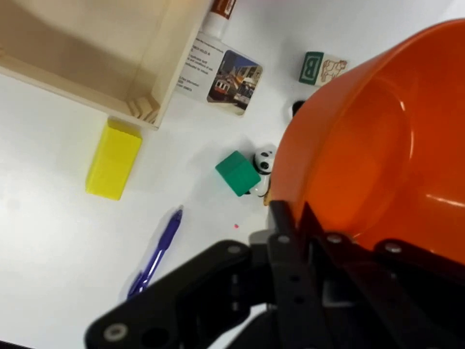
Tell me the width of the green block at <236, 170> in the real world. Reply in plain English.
Probably around 3.9 cm.
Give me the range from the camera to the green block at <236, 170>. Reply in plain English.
The green block at <236, 170> sits about 34.0 cm away.
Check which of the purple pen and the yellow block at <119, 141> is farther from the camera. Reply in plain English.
The purple pen is the more distant one.
